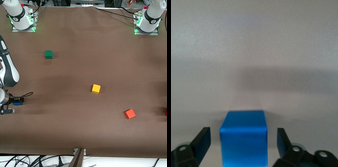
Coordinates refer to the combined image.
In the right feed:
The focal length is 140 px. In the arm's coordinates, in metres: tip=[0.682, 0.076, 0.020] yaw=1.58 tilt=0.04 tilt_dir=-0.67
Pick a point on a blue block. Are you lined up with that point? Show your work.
Blue block: at (243, 139)
Going straight down, the gripper lands at: (245, 132)
Offset right in the picture ≈ 0.000 m
Offset up in the picture ≈ 0.005 m (as if seen from straight overhead; perspective puts the point's pixel below the landing spot)
Picture right, in the arm's axes = (cos(yaw), sin(yaw)) = (cos(1.58), sin(1.58)) = (-0.009, 1.000)
Picture up, in the arm's axes = (-sin(yaw), cos(yaw)) = (-1.000, -0.009)
Move = offset right · picture right + offset up · picture up = 0.000 · (-0.009, 1.000) + 0.005 · (-1.000, -0.009) = (-0.005, 0.000) m
Target = tip + move = (0.682, 0.076) + (-0.005, 0.000) = (0.677, 0.076) m
Distance to move = √((-0.005)² + 0.000²) = 0.005 m
Lined up (within 0.02 m)? 0.005 < 0.02, so yes
